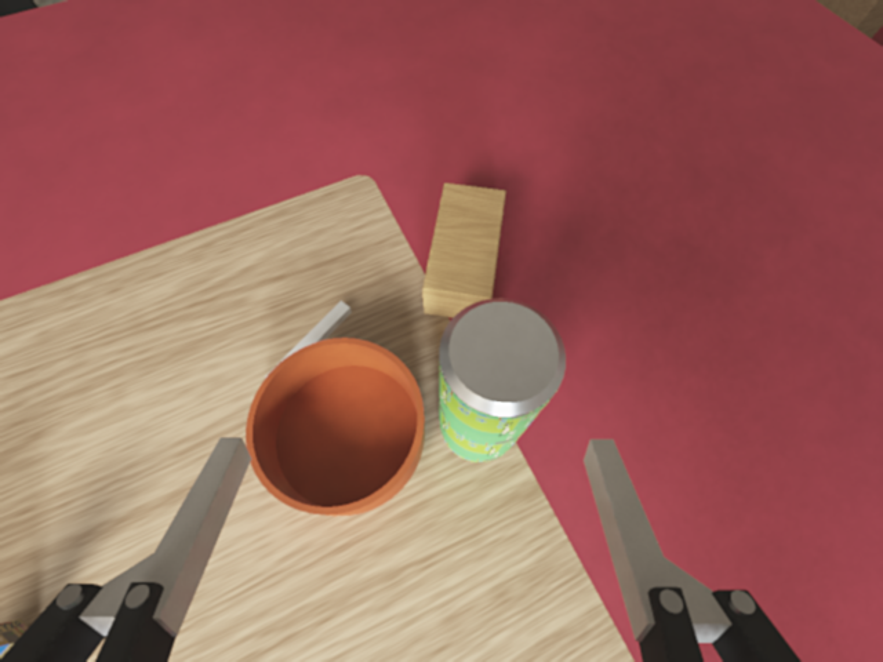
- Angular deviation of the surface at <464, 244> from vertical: 90°
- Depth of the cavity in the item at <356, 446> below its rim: 3.9cm
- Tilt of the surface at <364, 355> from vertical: 1°
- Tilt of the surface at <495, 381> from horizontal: 0°
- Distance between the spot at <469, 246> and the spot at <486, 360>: 15.7cm
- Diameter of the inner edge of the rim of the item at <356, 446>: 9.7cm
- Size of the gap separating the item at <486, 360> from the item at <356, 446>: 0.9cm
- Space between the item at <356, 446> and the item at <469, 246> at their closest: 5.2cm
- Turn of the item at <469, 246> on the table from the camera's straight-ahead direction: 9°
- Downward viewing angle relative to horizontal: 65°
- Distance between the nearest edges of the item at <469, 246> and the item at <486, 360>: 5.0cm
